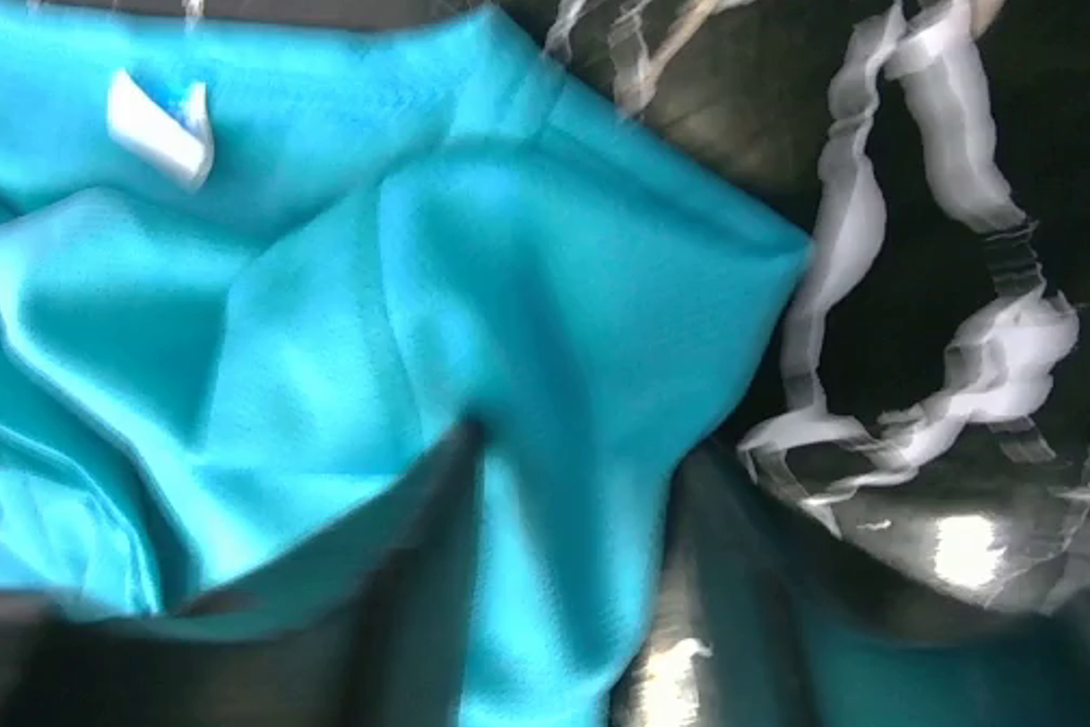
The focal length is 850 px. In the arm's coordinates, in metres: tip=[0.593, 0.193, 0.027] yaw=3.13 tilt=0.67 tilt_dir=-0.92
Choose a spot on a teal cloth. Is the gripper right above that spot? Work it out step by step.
Teal cloth: pixel (169, 375)
Going straight down, the gripper lands at: (578, 446)
Offset right in the picture ≈ -0.074 m
Offset up in the picture ≈ 0.008 m
Picture right, in the arm's axes = (cos(yaw), sin(yaw)) = (cos(3.13), sin(3.13)) = (-1.000, 0.012)
Picture up, in the arm's axes = (-sin(yaw), cos(yaw)) = (-0.012, -1.000)
Move = offset right · picture right + offset up · picture up = -0.074 · (-1.000, 0.012) + 0.008 · (-0.012, -1.000) = (0.074, -0.009) m
New position = tip + move = (0.593, 0.193) + (0.074, -0.009) = (0.667, 0.184) m
Length of the move = √(0.074² + (-0.009)²) = 0.075 m
Lined up (within 0.02 m)? 0.075 ≥ 0.02, so no
